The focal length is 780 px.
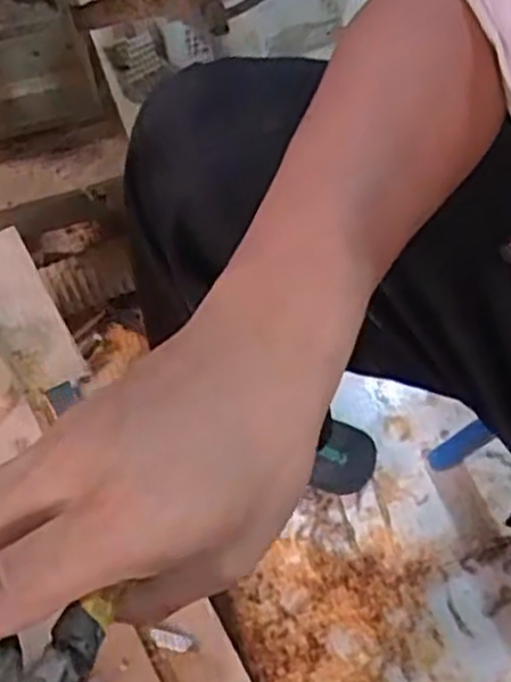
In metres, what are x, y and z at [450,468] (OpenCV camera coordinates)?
(0.223, 0.145, 0.921)

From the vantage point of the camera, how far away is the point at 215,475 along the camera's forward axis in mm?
245

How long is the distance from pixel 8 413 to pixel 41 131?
1.495 ft

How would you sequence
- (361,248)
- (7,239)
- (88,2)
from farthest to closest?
(88,2) → (7,239) → (361,248)

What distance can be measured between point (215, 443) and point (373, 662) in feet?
2.21

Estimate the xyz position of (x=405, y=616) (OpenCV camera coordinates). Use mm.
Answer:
(158, 291, 857)

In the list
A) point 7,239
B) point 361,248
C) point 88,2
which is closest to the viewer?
point 361,248

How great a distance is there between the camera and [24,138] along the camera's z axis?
79.6 cm

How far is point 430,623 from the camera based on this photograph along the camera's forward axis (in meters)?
0.85

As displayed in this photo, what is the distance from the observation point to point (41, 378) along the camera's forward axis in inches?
17.70

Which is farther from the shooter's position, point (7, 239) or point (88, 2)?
point (88, 2)

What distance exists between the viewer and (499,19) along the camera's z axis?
343 mm

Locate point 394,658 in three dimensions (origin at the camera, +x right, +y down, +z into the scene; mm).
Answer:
(142, 327, 838)

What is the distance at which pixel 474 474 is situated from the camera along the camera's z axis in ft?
3.02

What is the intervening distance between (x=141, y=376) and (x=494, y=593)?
0.71 meters

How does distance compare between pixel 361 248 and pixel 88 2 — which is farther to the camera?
pixel 88 2

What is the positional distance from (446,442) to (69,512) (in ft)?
2.36

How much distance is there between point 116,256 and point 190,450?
2.468 feet

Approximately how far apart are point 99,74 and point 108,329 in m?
0.34

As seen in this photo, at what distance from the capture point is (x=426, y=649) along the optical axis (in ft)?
2.77

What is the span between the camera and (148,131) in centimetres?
44.1

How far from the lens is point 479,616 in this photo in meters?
0.86
